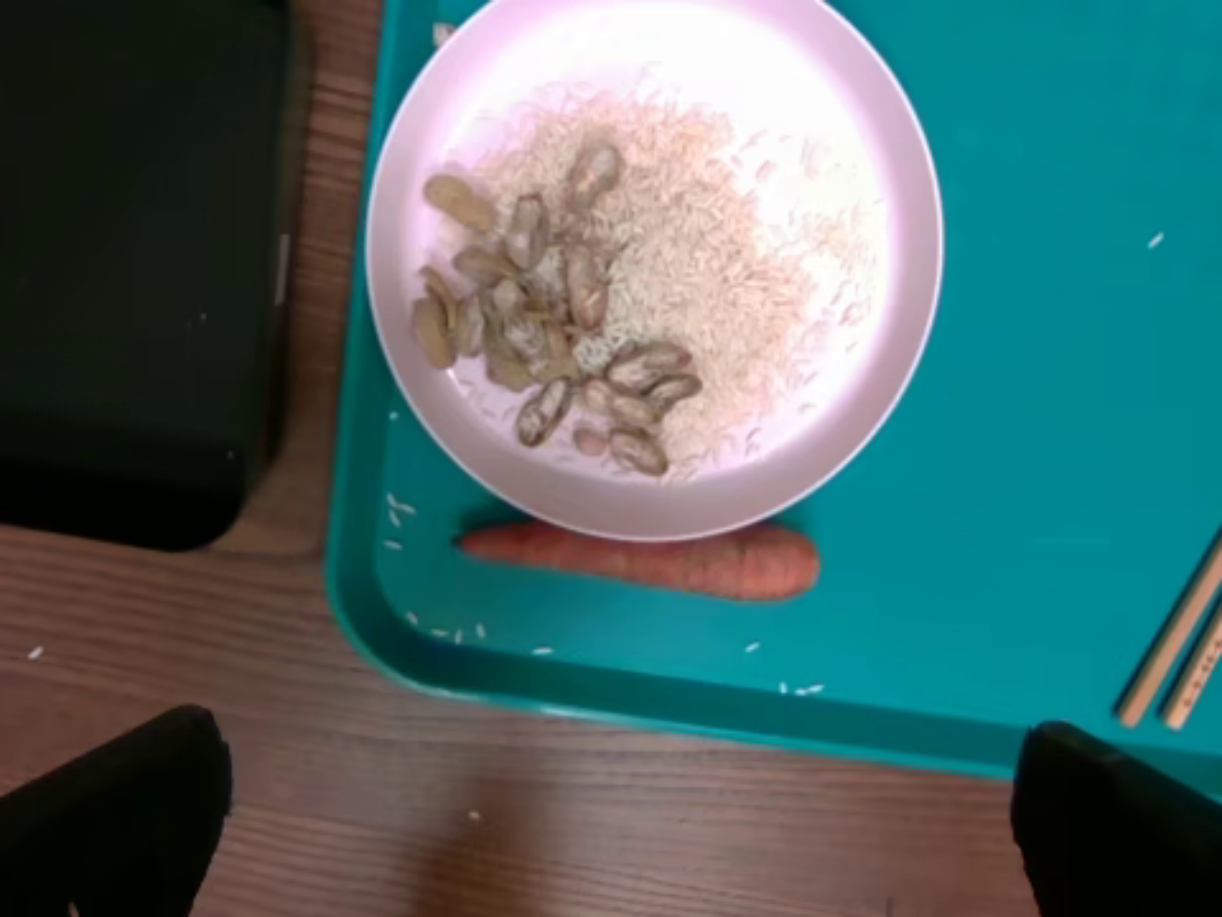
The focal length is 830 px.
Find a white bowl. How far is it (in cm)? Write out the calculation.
Position in the image: (765, 59)
Edge pixels: (367, 270), (940, 270)
Span in the image = 940 - 367 = 573 px
True span ≈ 18.7 cm
Distance = focal length * true span / span in the image = 830 * 18.7 / 573 = 27.1 cm
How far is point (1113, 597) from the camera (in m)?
0.321
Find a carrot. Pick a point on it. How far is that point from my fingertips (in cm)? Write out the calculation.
Where the fingertips would meet: pixel (615, 753), depth ≈ 9.5 cm
Carrot: pixel (754, 564), depth ≈ 28.9 cm
Ahead = object depth - fingertip depth = 28.9 - 9.5 = 19.4 cm
Right of the fingertips ≈ 4.7 cm
Down from the fingertips ≈ 0.2 cm
Total distance = sqrt(ahead^2 + right^2 + down^2) = sqrt(19.4^2 + 4.7^2 + 0.2^2) = 20.0 cm
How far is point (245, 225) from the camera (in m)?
0.277
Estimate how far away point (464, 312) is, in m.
0.277
